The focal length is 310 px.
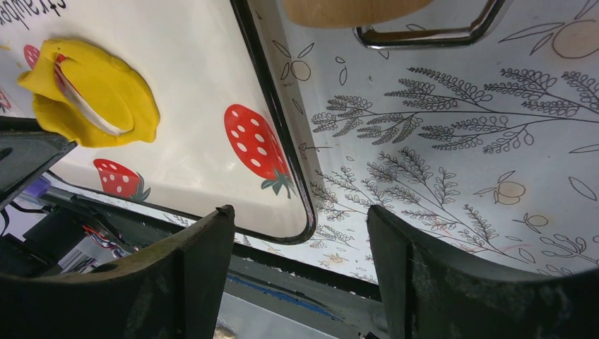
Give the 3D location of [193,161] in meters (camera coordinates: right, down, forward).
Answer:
(-0.075, -0.008, 0.212)

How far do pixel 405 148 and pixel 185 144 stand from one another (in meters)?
0.14

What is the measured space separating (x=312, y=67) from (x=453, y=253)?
8.6 centimetres

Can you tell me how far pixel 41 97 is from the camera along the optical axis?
0.21 metres

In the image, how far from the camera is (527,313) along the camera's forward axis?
4.8cm

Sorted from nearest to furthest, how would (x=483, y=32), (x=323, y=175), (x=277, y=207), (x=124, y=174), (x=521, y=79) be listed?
(x=483, y=32) → (x=521, y=79) → (x=323, y=175) → (x=277, y=207) → (x=124, y=174)

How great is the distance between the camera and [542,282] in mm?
41

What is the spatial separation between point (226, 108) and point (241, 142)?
22 mm

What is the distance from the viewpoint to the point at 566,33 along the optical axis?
0.08 metres

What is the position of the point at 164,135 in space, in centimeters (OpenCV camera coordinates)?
(-9.2, -2.5, 20.4)

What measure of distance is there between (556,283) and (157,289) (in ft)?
0.25

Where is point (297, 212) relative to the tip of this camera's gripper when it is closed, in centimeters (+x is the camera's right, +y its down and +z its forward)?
(-0.2, 0.6, 3.7)

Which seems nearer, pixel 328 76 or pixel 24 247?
pixel 328 76

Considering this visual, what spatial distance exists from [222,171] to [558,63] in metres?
0.18

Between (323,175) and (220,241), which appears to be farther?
(323,175)

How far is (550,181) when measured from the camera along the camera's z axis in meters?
0.11

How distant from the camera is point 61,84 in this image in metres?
0.21

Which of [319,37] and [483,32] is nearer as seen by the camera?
[483,32]

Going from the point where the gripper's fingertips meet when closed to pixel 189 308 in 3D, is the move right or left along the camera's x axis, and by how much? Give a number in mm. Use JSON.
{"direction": "left", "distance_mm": 33}

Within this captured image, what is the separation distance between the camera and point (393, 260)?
4.24 inches

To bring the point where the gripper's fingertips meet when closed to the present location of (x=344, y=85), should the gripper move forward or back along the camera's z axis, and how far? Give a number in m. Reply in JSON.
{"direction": "back", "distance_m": 0.025}

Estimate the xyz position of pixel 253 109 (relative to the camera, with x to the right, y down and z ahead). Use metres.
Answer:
(-0.024, -0.031, 0.150)

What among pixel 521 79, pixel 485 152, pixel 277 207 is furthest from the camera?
pixel 277 207

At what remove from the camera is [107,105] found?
0.669 ft

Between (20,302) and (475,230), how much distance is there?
0.16 metres

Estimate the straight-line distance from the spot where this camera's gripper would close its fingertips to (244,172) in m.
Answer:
0.06

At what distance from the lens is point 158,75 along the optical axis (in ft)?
0.54
